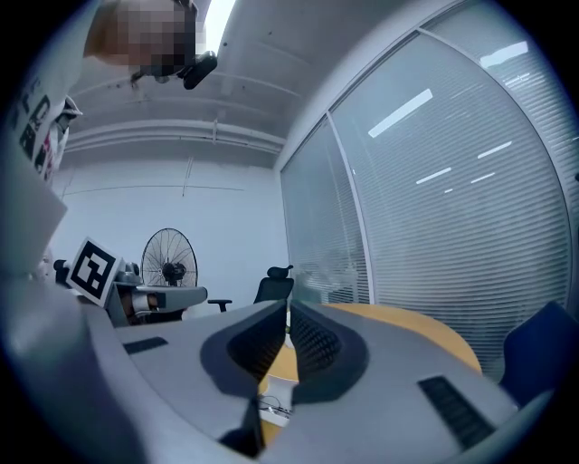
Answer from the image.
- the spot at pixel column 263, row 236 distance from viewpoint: 182.2 centimetres
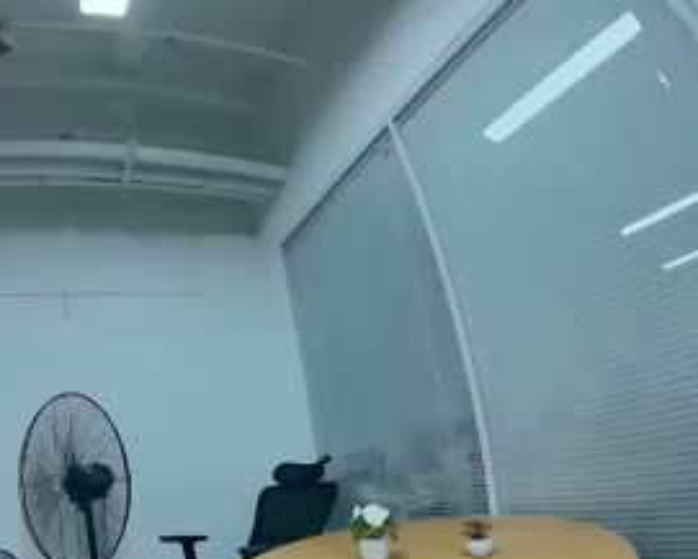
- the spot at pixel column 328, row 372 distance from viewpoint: 210.0 centimetres
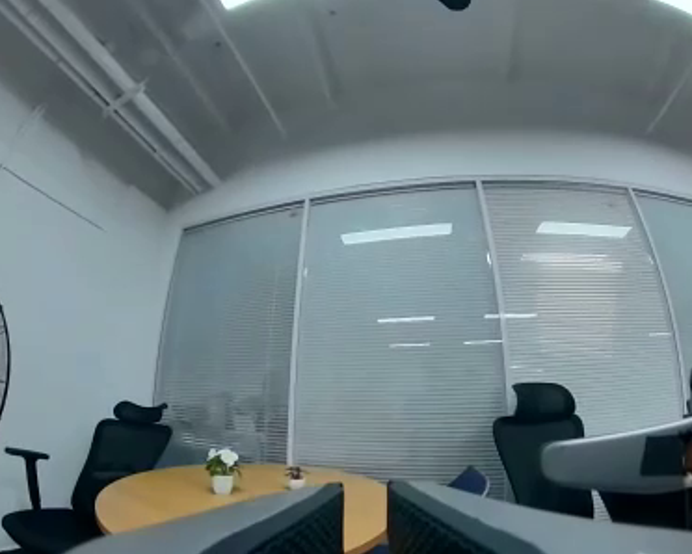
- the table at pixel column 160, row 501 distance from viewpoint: 57.3 centimetres
